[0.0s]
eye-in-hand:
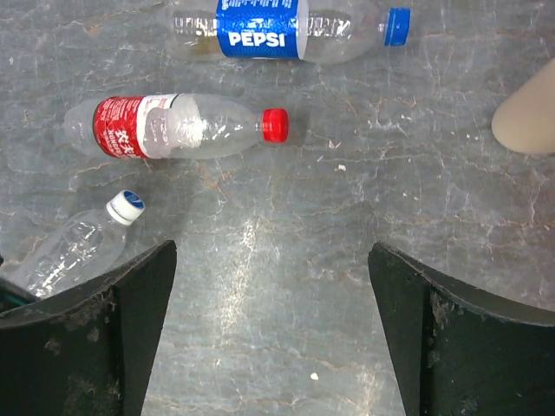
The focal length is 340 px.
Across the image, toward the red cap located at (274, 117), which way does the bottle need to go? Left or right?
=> Right
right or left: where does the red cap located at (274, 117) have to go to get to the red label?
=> Left
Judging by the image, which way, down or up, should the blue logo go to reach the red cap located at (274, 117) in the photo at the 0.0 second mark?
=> Down
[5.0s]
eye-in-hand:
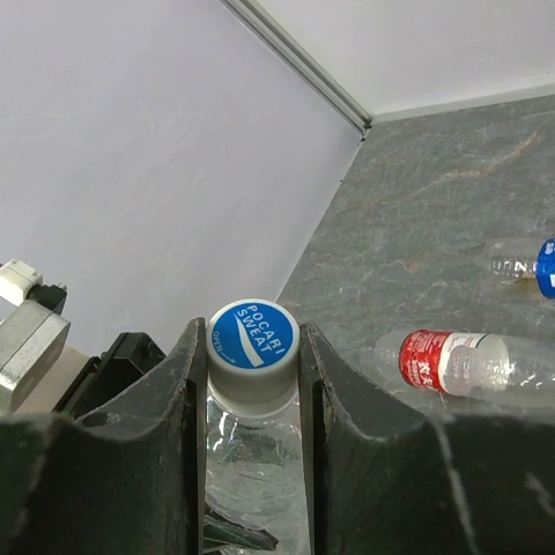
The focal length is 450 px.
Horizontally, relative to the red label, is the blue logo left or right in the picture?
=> Left
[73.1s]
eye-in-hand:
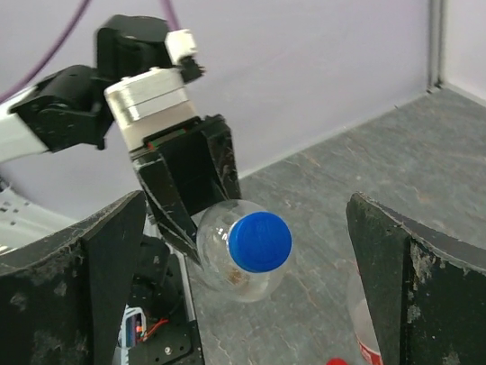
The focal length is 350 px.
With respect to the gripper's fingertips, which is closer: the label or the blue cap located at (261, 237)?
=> The blue cap
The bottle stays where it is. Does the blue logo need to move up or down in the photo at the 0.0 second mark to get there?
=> Down
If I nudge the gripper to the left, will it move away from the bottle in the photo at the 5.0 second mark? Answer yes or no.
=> Yes
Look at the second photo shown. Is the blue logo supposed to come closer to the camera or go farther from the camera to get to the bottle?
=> Farther
